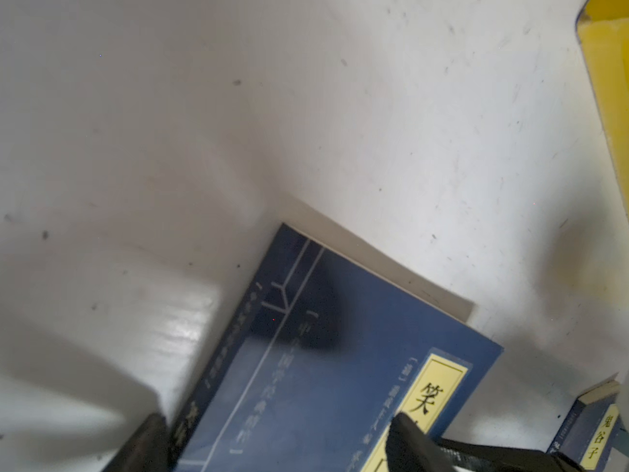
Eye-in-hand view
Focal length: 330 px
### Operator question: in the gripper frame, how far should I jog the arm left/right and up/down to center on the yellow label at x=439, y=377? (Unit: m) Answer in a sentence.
Move the gripper 0.072 m right and 0.026 m down.

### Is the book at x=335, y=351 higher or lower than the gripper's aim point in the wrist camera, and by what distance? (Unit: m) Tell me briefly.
Roughly 0.009 m up.

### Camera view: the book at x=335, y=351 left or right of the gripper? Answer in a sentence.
It's right for the book at x=335, y=351.

